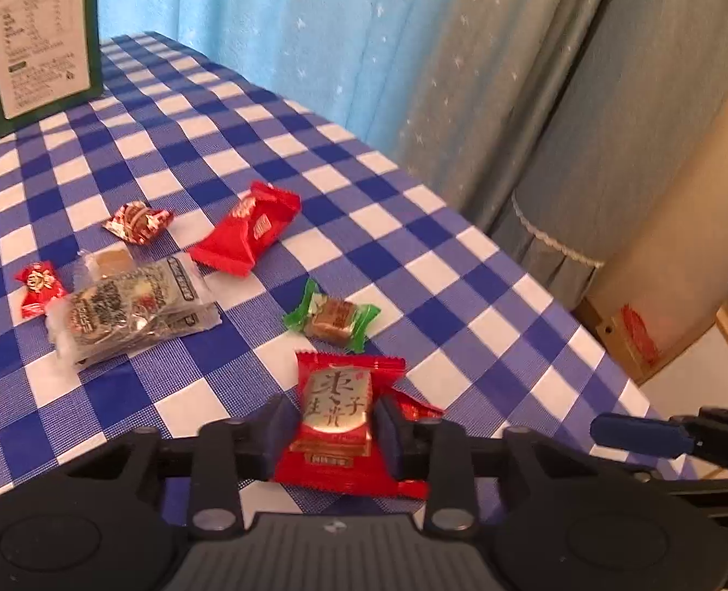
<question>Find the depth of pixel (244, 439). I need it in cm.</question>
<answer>9.4</answer>
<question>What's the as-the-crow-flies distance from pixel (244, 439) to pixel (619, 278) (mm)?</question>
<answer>1413</answer>
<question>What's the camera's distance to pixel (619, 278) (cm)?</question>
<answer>118.2</answer>
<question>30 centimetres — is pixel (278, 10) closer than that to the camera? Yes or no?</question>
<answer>no</answer>
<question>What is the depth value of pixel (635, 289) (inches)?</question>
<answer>45.1</answer>
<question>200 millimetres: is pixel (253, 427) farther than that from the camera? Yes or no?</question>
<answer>no</answer>
